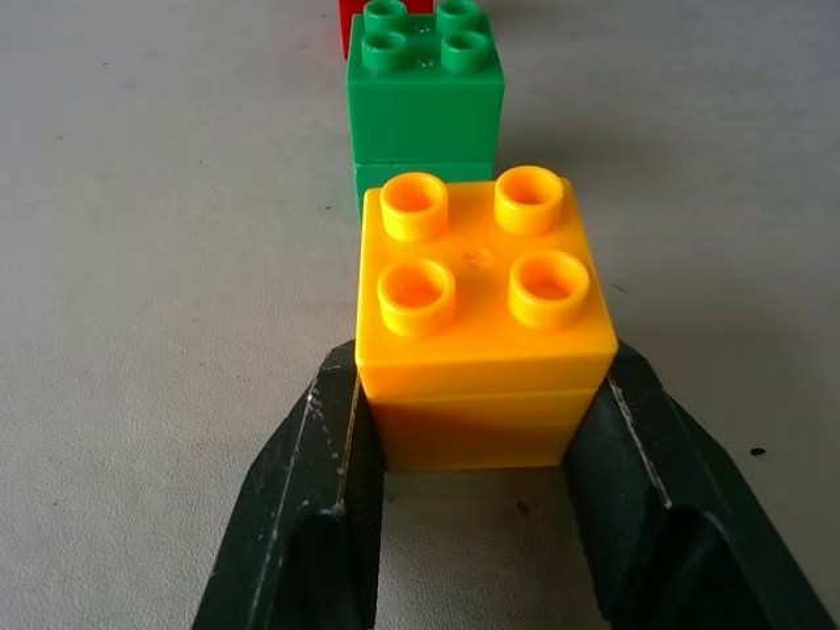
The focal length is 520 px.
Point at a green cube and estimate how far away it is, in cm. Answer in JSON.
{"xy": [425, 92], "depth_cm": 10.2}
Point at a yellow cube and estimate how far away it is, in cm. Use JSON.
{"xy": [478, 315], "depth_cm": 7.0}
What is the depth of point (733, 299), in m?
0.113
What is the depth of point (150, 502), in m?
0.087
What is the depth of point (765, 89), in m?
0.167
